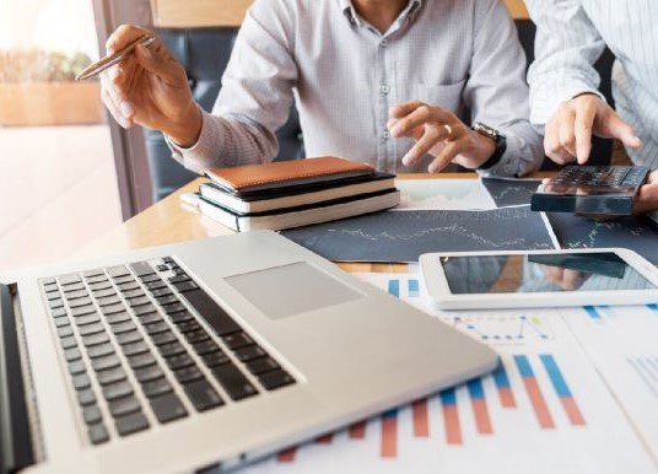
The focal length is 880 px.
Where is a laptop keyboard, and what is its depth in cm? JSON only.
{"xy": [151, 348], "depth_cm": 59.4}
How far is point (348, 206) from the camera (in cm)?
91.0
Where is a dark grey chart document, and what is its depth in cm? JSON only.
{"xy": [424, 233], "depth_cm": 84.3}
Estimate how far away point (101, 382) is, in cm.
56.2
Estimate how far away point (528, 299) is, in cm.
66.8
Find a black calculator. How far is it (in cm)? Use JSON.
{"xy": [592, 190], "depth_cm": 83.7}
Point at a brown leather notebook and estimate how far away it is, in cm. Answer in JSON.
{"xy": [287, 174], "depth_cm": 90.7}
